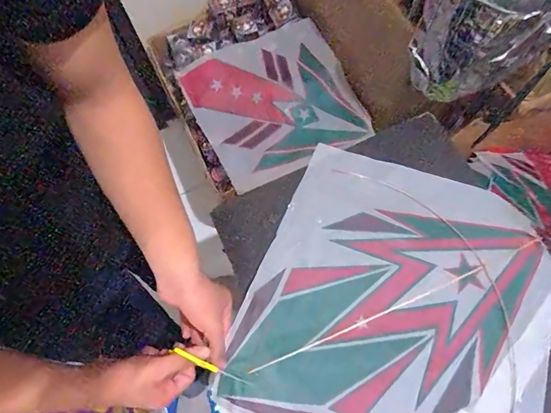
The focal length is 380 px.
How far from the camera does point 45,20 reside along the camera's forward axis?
0.279m

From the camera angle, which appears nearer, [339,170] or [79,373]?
[79,373]

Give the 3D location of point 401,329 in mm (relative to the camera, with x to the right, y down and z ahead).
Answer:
(172, 167, 520)

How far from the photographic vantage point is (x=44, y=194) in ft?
1.230

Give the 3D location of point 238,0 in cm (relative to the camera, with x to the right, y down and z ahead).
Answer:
(-10.5, -58.3, 107.9)

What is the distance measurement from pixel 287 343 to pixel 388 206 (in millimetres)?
247

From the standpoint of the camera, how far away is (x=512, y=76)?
699 mm

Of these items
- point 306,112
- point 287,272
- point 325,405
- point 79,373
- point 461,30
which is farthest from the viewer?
point 306,112

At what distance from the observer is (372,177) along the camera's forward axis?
23.06 inches

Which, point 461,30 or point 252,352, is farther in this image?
point 461,30

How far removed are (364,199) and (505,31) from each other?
325 mm

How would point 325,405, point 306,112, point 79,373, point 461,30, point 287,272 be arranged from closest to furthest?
point 79,373
point 325,405
point 287,272
point 461,30
point 306,112

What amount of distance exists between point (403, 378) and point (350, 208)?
241mm

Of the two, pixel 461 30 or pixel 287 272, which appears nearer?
pixel 287 272

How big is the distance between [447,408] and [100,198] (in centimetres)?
48.8

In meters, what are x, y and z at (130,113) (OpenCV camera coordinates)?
(-0.139, -0.090, 0.368)

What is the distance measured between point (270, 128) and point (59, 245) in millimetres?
626

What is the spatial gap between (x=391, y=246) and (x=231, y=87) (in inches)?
24.19

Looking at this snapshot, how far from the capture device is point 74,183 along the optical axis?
1.265ft

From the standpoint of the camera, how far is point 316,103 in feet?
3.115

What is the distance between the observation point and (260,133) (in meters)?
0.944

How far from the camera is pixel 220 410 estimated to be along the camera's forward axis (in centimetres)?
112.9

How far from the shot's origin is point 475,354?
0.506m
